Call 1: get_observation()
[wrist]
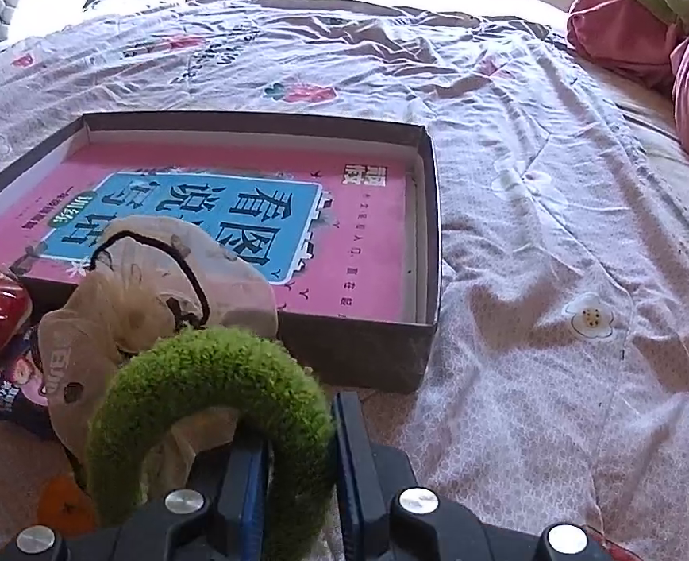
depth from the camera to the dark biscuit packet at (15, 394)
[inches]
About 6.4 in
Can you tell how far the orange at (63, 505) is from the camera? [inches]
About 5.4 in
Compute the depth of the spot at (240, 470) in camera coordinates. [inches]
About 3.4 in
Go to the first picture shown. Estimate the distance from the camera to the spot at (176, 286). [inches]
About 6.3 in
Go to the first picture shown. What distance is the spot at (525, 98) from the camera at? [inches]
About 20.7 in
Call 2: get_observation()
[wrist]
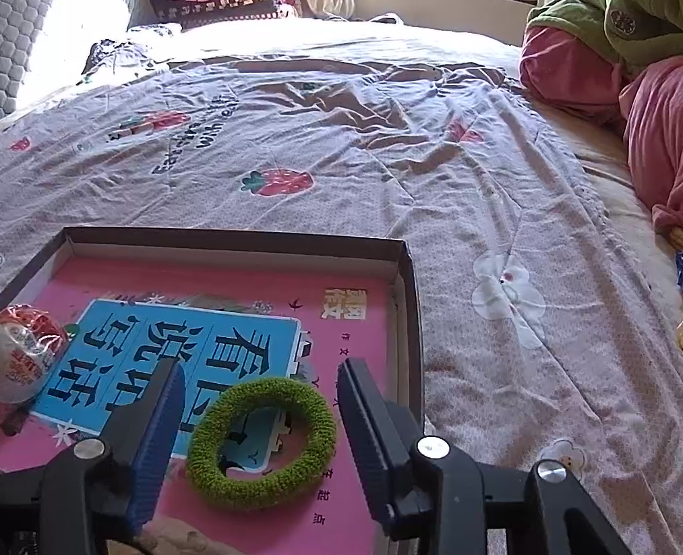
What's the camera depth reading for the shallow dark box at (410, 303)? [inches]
About 10.6 in
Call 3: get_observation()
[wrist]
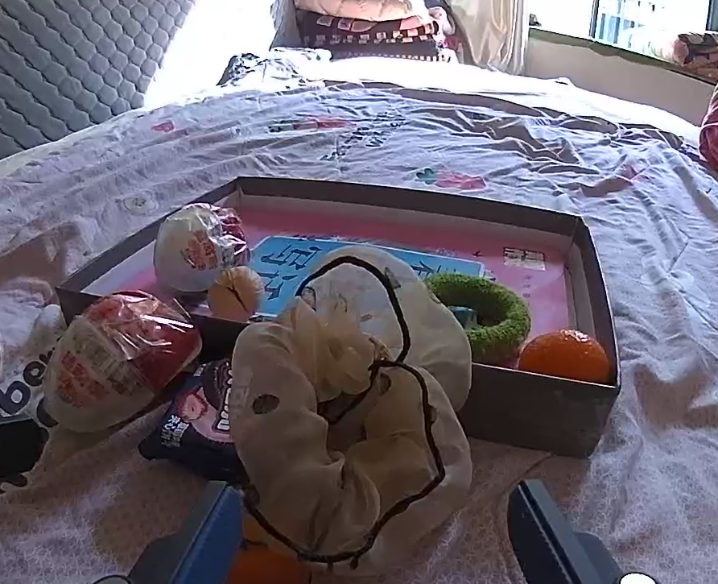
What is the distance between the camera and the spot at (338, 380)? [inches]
About 6.5 in
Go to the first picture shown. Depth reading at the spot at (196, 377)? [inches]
About 3.8 in
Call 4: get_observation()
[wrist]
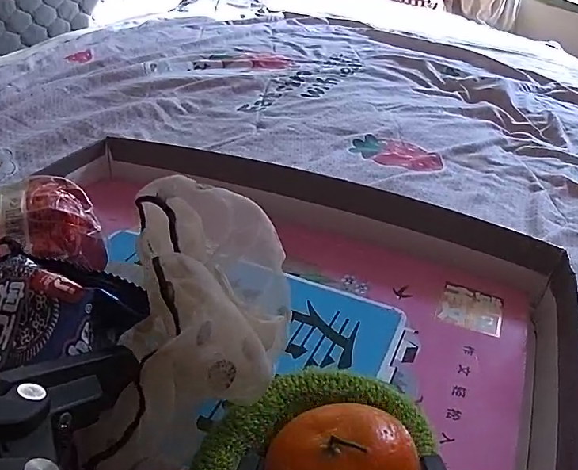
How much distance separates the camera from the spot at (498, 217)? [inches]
About 12.9 in
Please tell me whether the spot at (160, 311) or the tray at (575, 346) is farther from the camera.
The tray at (575, 346)
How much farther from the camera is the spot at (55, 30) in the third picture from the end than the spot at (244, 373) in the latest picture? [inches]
28.5 in
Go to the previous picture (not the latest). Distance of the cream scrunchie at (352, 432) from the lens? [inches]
About 6.6 in
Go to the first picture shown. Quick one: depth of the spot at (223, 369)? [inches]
About 3.8 in
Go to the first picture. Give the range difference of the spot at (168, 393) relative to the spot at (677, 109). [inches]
About -17.3 in
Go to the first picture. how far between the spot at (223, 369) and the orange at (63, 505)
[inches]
About 4.0 in
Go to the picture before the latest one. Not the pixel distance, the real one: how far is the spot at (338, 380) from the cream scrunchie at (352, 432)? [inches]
About 0.8 in
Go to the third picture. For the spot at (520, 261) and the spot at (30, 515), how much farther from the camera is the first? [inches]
About 7.4 in
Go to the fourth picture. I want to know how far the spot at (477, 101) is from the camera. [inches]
About 21.8 in
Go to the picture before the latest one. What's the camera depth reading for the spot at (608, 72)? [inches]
About 94.9 in
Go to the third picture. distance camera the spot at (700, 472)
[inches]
About 7.2 in
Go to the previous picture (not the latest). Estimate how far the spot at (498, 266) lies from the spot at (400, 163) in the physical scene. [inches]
About 10.1 in
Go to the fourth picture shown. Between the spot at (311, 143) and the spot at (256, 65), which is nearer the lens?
The spot at (311, 143)
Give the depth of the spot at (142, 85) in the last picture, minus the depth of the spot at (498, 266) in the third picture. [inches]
5.6 in
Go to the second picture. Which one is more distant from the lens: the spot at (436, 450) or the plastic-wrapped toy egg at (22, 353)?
The plastic-wrapped toy egg at (22, 353)
